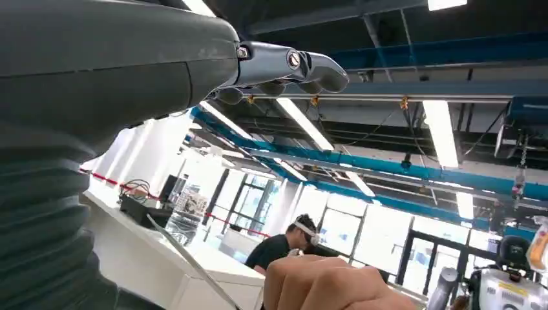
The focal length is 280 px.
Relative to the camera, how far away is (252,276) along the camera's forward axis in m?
0.55

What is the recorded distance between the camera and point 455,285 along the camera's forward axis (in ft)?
5.43

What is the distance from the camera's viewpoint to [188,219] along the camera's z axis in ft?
1.89
